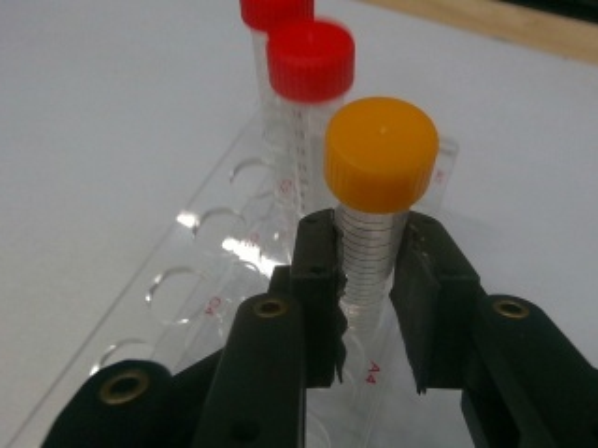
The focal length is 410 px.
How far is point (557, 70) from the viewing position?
281 millimetres

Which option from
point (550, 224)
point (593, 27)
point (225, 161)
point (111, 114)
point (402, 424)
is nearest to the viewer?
point (402, 424)

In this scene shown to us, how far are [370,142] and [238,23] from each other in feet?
1.023

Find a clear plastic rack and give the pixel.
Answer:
(200, 252)

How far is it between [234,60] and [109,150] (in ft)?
0.365

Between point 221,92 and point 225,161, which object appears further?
point 221,92

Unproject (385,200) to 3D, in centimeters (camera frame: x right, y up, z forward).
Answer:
(1.4, 0.4, 6.3)

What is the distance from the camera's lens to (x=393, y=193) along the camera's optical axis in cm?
6.2

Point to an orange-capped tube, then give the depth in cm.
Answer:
(382, 155), 6.1 cm

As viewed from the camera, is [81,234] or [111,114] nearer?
[81,234]

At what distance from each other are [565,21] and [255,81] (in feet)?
0.944

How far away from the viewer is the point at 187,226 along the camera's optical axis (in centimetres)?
22.0

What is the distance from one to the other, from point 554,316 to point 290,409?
180mm

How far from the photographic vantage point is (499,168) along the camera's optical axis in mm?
232

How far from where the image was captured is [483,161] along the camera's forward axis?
235mm

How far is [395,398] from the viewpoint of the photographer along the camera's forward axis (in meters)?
0.168

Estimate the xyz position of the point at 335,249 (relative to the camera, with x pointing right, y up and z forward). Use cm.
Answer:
(0.8, -0.5, 8.5)

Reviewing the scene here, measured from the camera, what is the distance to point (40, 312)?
0.645 ft

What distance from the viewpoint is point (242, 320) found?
0.068 meters
